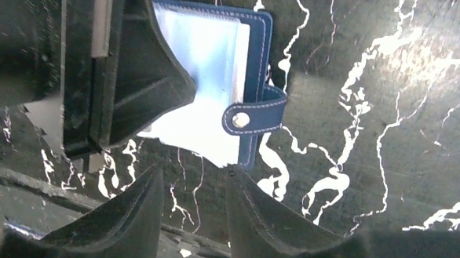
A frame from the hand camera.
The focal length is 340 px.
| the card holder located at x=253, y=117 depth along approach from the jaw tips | 0.040 metres |
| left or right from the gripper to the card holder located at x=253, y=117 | right |
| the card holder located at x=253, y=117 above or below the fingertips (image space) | above |
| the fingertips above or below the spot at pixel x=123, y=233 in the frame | above |
